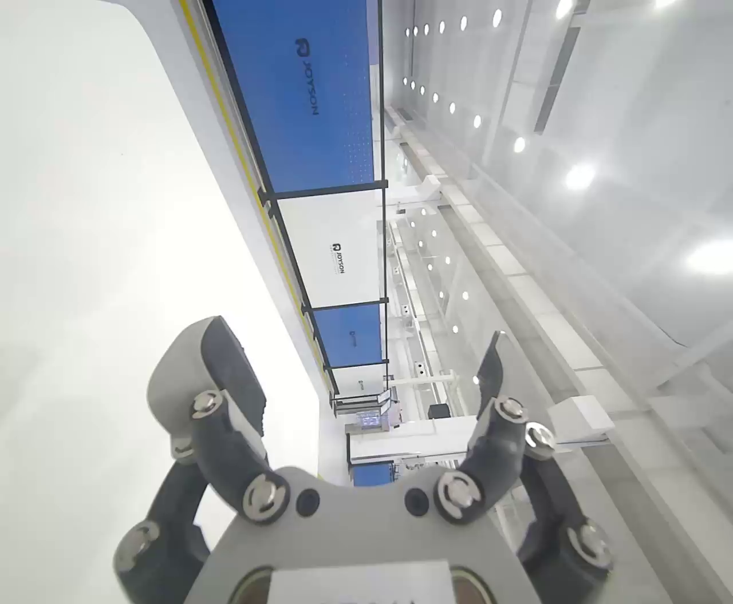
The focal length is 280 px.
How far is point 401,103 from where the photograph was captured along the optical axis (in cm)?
949.5

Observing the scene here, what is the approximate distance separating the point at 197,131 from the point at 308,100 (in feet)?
2.77

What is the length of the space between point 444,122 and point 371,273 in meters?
7.55

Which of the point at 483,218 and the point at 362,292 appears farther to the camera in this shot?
the point at 483,218

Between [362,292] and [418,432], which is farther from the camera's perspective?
[418,432]

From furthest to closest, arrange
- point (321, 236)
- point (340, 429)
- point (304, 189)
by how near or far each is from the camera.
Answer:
1. point (340, 429)
2. point (321, 236)
3. point (304, 189)

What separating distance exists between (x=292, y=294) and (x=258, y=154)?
141.5 cm

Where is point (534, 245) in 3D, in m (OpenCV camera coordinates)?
(3.429, -1.510, 5.192)

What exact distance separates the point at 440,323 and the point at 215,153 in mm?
6815

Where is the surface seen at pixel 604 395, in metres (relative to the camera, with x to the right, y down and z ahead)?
(3.635, 1.146, 3.874)

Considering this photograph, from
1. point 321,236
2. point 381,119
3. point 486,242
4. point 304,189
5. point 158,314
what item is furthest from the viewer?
point 486,242

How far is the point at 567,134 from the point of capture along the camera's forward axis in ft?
14.16

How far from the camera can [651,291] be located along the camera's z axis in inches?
136.78

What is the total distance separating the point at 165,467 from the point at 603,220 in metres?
5.63

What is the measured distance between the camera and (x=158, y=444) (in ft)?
0.82

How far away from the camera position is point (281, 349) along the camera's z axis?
630mm

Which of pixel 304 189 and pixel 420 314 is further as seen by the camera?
pixel 420 314

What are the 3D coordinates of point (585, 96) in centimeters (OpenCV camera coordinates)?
(345.5, -353.0, 394.7)

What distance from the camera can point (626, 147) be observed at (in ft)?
11.53

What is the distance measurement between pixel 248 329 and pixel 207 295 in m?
0.12

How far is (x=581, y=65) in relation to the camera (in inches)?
154.45

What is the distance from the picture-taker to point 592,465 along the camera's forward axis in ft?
13.53

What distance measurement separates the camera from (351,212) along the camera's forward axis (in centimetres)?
243.6
